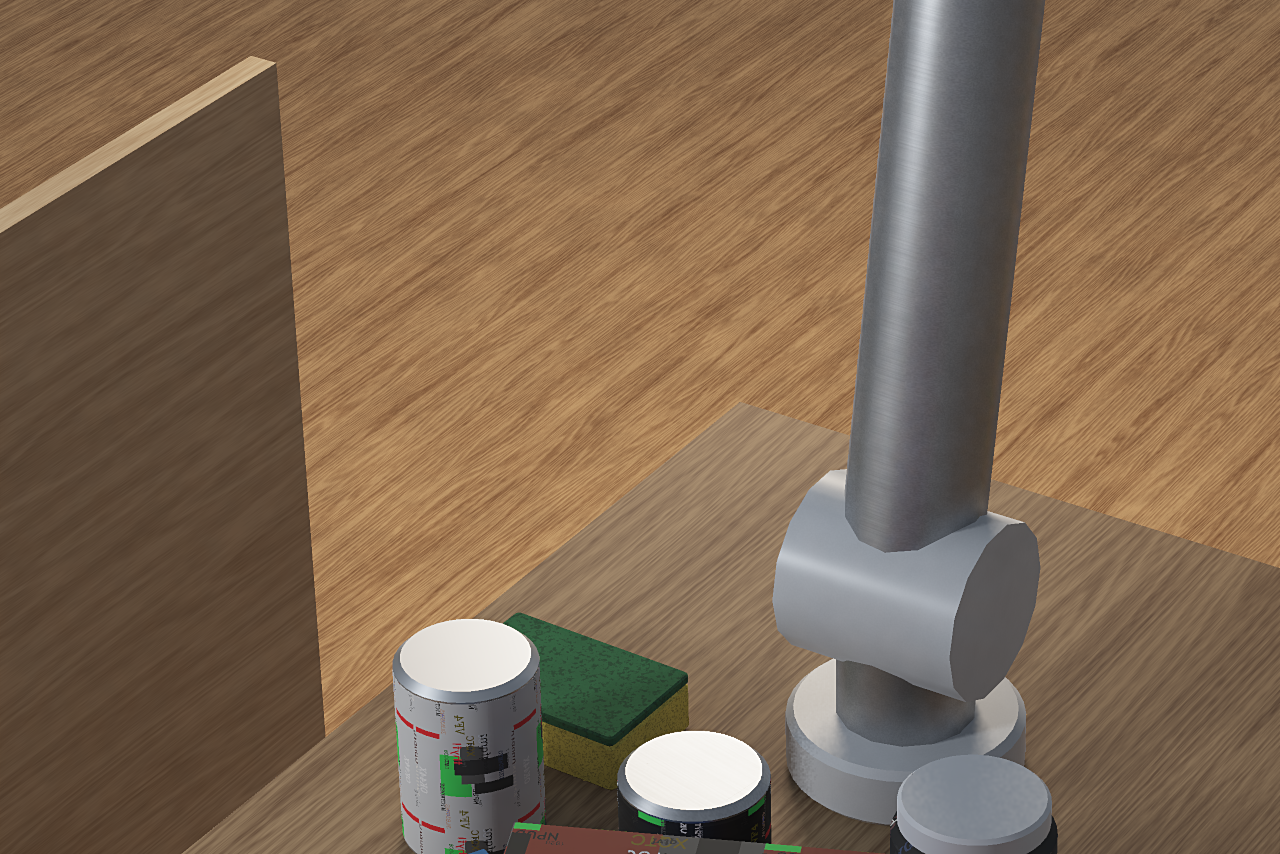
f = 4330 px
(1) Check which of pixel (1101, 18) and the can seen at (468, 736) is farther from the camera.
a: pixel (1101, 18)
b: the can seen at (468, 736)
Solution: a
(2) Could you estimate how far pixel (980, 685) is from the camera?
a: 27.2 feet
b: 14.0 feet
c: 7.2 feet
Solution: c
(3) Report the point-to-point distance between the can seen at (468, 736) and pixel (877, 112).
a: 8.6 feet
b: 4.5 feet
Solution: a
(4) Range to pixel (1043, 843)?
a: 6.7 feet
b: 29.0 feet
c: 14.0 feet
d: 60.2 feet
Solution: a
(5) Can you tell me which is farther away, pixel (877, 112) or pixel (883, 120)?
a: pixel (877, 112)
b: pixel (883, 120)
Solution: a
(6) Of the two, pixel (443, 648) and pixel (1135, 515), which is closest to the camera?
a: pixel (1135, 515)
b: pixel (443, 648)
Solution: b
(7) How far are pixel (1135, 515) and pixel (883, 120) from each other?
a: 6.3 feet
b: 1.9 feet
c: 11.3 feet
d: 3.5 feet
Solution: a
